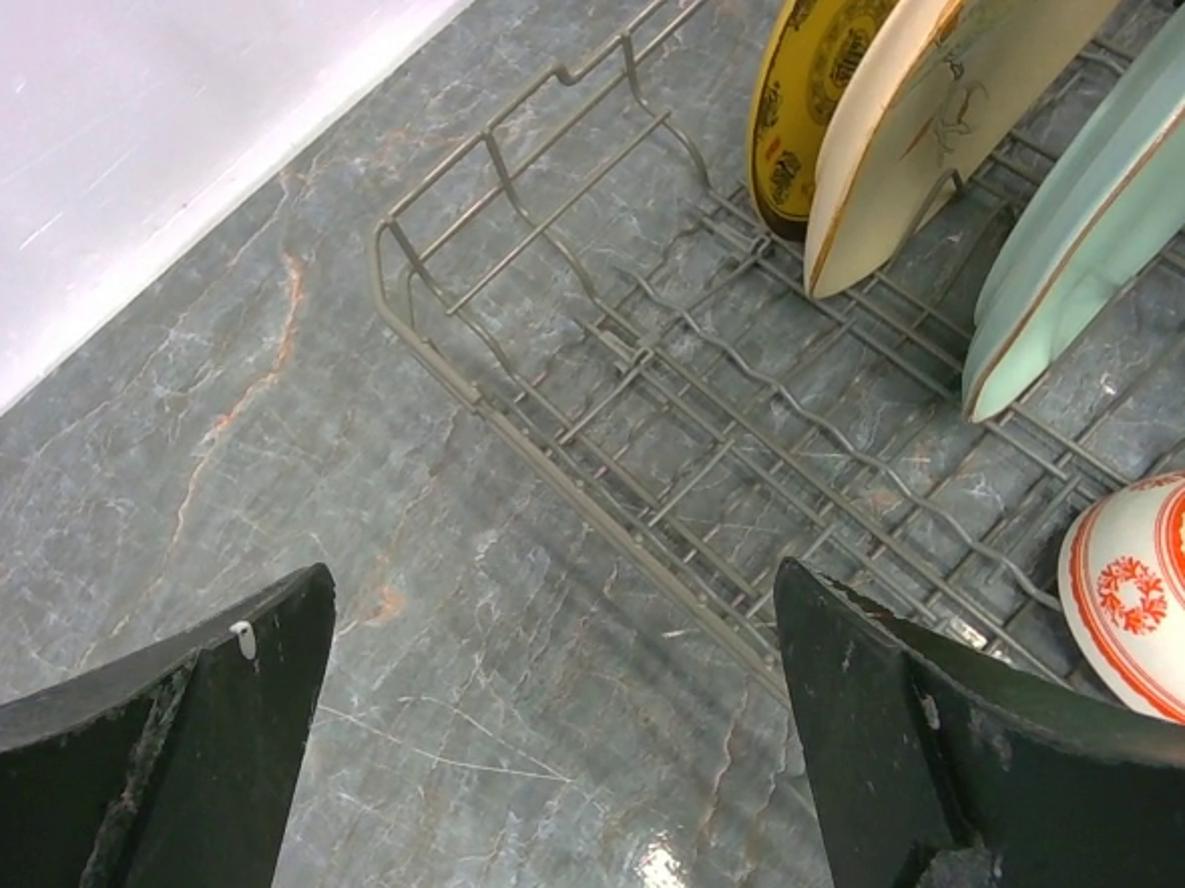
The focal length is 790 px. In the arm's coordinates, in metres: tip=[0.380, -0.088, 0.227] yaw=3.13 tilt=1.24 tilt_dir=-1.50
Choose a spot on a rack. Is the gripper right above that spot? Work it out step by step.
Rack: at (583, 272)
Where the gripper would land: (679, 690)
Offset right in the picture ≈ -0.037 m
Offset up in the picture ≈ 0.214 m
Picture right, in the arm's axes = (cos(yaw), sin(yaw)) = (cos(3.13), sin(3.13)) = (-1.000, 0.012)
Picture up, in the arm's axes = (-sin(yaw), cos(yaw)) = (-0.012, -1.000)
Move = offset right · picture right + offset up · picture up = -0.037 · (-1.000, 0.012) + 0.214 · (-0.012, -1.000) = (0.034, -0.214) m
New position = tip + move = (0.380, -0.088) + (0.034, -0.214) = (0.414, -0.302) m
Distance to move = √(0.034² + (-0.214)²) = 0.217 m
Lined up (within 0.02 m)? 0.217 ≥ 0.02, so no
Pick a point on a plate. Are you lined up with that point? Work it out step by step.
Plate: at (1039, 276)
Where the gripper would land: (679, 690)
Offset right in the picture ≈ 0.125 m
Offset up in the picture ≈ 0.099 m
Picture right, in the arm's axes = (cos(yaw), sin(yaw)) = (cos(3.13), sin(3.13)) = (-1.000, 0.012)
Picture up, in the arm's axes = (-sin(yaw), cos(yaw)) = (-0.012, -1.000)
Move = offset right · picture right + offset up · picture up = 0.125 · (-1.000, 0.012) + 0.099 · (-0.012, -1.000) = (-0.126, -0.098) m
New position = tip + move = (0.380, -0.088) + (-0.126, -0.098) = (0.254, -0.186) m
Distance to move = √((-0.126)² + (-0.098)²) = 0.160 m
Lined up (within 0.02 m)? 0.160 ≥ 0.02, so no
